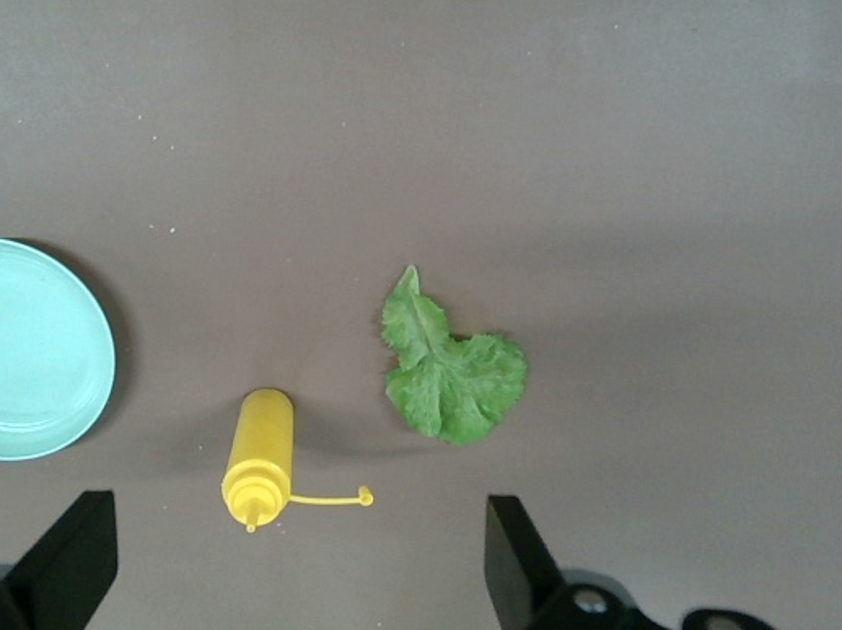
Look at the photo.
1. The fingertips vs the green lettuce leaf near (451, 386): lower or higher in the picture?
lower
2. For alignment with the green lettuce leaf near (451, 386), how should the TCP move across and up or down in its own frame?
right 10.6 centimeters, then down 8.1 centimeters
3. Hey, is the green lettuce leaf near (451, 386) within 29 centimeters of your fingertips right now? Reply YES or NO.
NO
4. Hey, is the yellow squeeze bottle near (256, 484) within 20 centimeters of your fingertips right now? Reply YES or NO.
NO
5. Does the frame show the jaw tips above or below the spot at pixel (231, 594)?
above
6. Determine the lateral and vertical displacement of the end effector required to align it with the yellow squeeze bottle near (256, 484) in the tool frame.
left 5.0 centimeters, then down 11.1 centimeters
